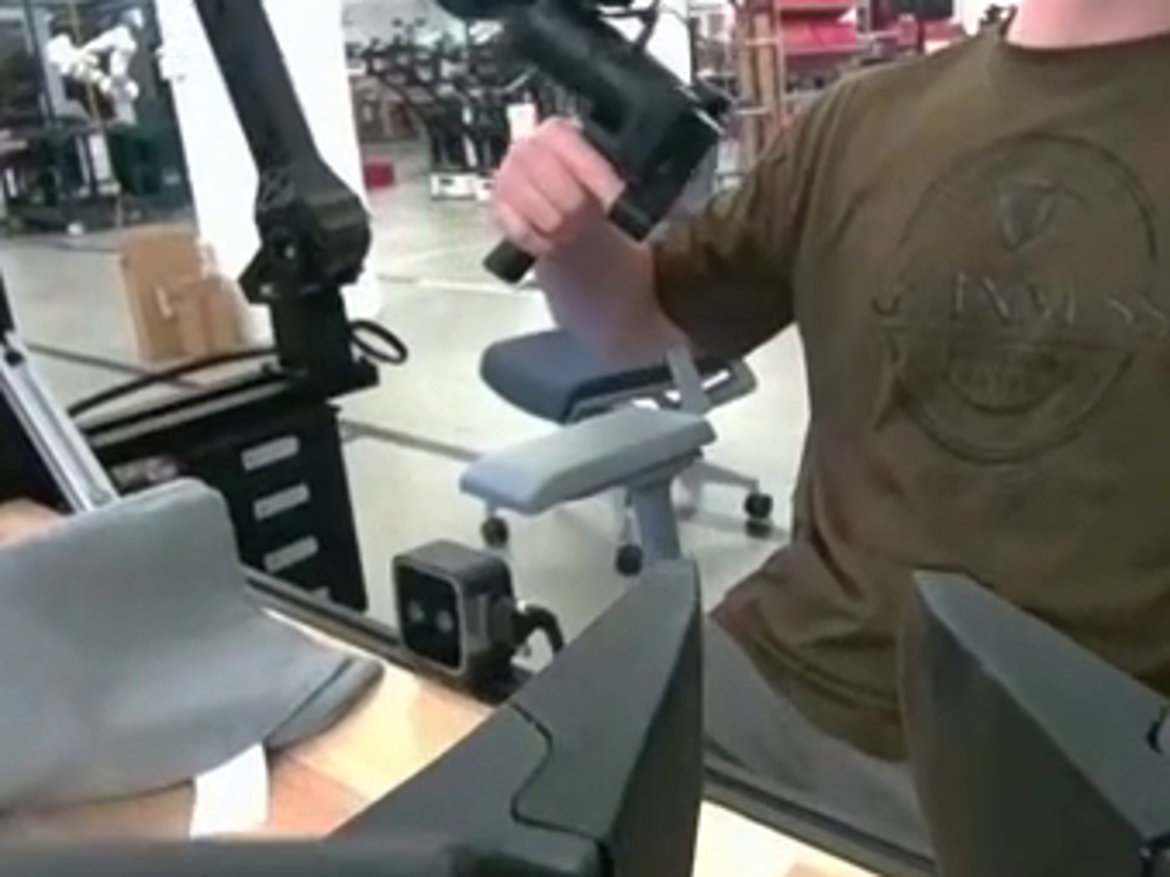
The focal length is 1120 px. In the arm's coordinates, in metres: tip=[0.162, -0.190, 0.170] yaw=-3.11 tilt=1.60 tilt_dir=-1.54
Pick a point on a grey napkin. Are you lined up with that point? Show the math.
Grey napkin: pixel (63, 675)
Where the gripper would land, going straight down: below the picture
Gap right in the picture ≈ -0.256 m
Gap up in the picture ≈ 0.262 m
Picture right, in the arm's axes = (cos(yaw), sin(yaw)) = (cos(-3.11), sin(-3.11)) = (-1.000, -0.032)
Picture up, in the arm's axes = (-sin(yaw), cos(yaw)) = (0.032, -1.000)
Move = gap right * picture right + gap up * picture up = -0.256 * (-1.000, -0.032) + 0.262 * (0.032, -1.000) = (0.264, -0.254) m
Target = tip + move = (0.162, -0.190) + (0.264, -0.254) = (0.426, -0.444) m
Length of the move = sqrt(0.264^2 + (-0.254)^2) = 0.366 m
Lined up (within 0.02 m)? 0.366 >= 0.02, so no
